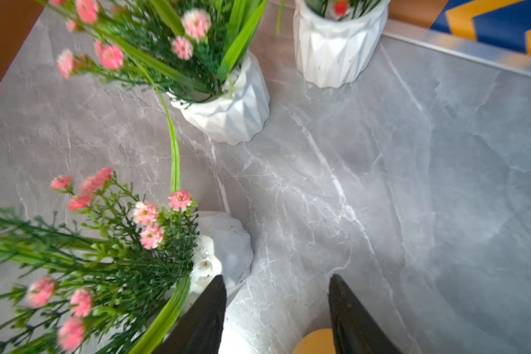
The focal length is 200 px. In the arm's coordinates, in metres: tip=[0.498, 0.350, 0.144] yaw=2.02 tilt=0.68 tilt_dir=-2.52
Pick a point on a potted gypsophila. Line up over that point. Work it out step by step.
Potted gypsophila: at (172, 46)
Going straight down, the gripper lands at: (293, 247)
Gap right in the picture ≈ -0.061 m
Gap up in the picture ≈ 0.122 m
Picture right, in the arm's axes = (cos(yaw), sin(yaw)) = (cos(2.02), sin(2.02)) = (-0.434, 0.901)
Picture up, in the arm's axes = (-sin(yaw), cos(yaw)) = (-0.901, -0.434)
Move = gap right * picture right + gap up * picture up = -0.061 * (-0.434, 0.901) + 0.122 * (-0.901, -0.434) = (-0.083, -0.108) m
Goal = tip + move = (0.498, 0.350) + (-0.083, -0.108) = (0.415, 0.242) m
Length of the move = sqrt((-0.083)^2 + (-0.108)^2) = 0.136 m
Lined up already (within 0.02 m)? 0.136 >= 0.02, so no
